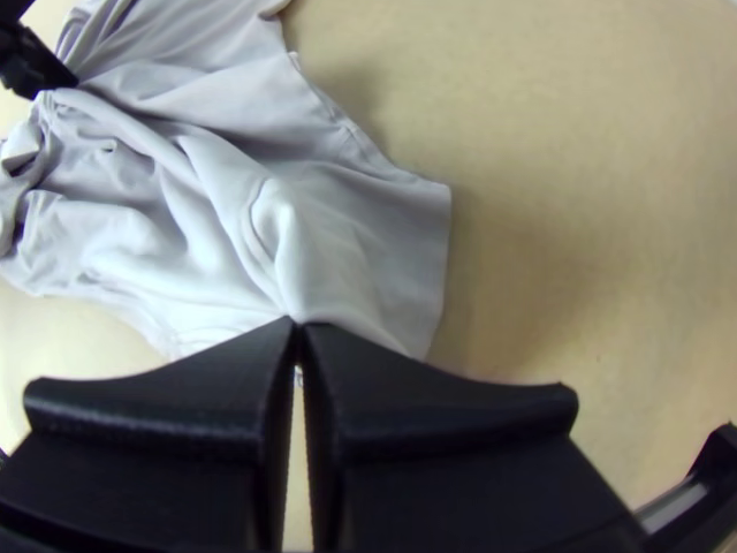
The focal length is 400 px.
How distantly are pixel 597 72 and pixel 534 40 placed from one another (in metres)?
0.058

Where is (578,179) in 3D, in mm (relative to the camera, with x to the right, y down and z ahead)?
(150, -61, 244)

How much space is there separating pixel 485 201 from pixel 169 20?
305 millimetres

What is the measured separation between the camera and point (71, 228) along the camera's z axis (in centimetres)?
23.5

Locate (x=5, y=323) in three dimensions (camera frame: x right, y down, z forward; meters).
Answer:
(-0.353, 0.064, 0.269)

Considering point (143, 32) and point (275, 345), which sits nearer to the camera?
point (275, 345)

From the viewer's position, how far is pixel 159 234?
0.228 meters

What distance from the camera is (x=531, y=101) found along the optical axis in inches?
9.91

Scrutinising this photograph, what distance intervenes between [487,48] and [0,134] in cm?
54.2

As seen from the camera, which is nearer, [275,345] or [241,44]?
[275,345]

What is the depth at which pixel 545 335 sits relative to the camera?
236 millimetres

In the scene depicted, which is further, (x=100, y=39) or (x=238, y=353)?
(x=100, y=39)

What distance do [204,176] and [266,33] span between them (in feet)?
0.472

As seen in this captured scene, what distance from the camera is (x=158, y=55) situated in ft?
0.847

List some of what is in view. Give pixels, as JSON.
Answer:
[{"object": "t-shirt", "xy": [211, 214]}]

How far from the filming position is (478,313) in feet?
0.791

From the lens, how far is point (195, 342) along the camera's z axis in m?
0.221

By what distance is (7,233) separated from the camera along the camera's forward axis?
235 millimetres
